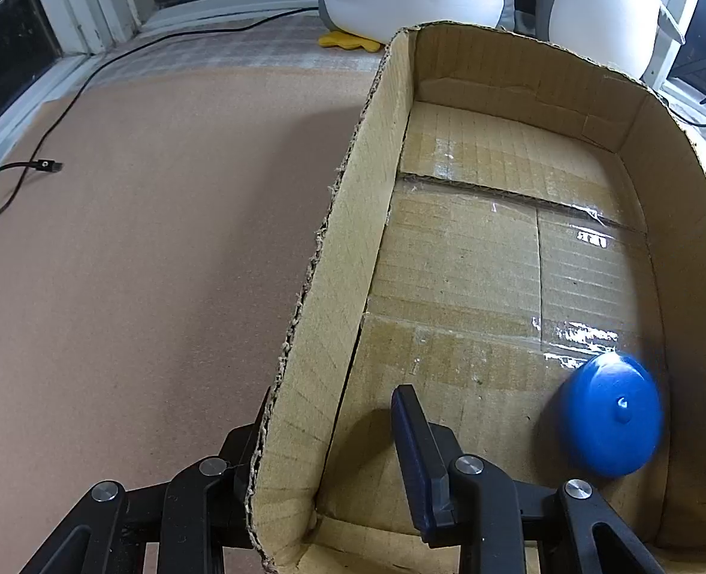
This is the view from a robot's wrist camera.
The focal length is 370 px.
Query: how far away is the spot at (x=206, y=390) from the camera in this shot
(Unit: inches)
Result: 5.4
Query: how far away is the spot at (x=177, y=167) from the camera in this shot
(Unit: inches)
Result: 8.1
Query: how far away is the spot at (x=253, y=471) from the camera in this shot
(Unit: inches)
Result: 2.6
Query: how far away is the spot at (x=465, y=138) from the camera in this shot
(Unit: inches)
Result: 7.9
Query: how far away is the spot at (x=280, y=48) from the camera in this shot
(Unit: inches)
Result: 11.5
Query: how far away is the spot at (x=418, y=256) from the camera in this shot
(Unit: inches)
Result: 6.4
